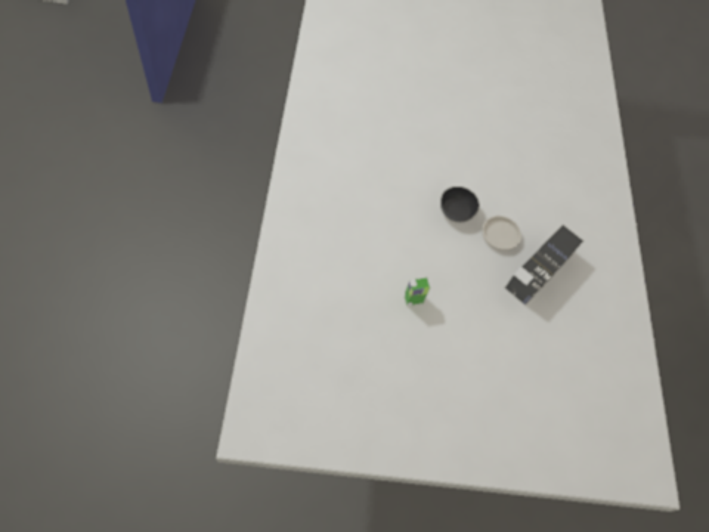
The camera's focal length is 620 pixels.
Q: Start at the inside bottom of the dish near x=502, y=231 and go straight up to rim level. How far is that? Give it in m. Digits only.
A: 0.01
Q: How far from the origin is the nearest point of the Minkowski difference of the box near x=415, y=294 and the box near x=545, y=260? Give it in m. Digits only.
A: 0.15
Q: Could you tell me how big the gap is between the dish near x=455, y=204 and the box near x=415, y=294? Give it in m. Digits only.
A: 0.16
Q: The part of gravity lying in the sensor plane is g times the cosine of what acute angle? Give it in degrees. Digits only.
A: 61
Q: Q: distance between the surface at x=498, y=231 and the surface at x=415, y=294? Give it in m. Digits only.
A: 0.24
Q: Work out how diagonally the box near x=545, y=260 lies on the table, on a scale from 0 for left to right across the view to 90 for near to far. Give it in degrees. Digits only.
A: 46
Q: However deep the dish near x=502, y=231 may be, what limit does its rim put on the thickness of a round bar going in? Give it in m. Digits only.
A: 0.07
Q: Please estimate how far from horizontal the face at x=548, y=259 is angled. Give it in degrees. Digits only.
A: 0
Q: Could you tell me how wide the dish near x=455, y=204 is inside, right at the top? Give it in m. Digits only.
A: 0.07
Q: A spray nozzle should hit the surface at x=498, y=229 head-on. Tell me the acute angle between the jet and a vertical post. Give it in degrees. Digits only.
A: 0
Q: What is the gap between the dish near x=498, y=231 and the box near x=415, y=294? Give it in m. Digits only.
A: 0.16
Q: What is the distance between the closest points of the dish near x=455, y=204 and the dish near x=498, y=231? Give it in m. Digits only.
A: 0.02
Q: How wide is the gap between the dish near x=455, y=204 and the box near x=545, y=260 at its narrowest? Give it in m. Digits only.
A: 0.13
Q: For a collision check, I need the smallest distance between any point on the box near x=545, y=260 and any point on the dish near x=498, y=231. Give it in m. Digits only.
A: 0.04
